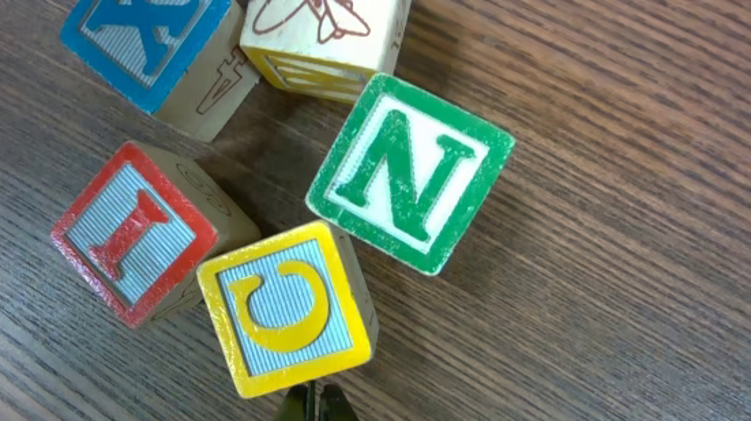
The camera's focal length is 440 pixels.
**Suppose each object is pasted where the other one was. Is the green cube near (419, 154) now to the left or right of the yellow cube near (285, 292)?**
Left.

**If image x increased to the left instead, would the x of the green cube near (419, 154) minus the x of the yellow cube near (285, 292) be positive or negative?**
Negative.

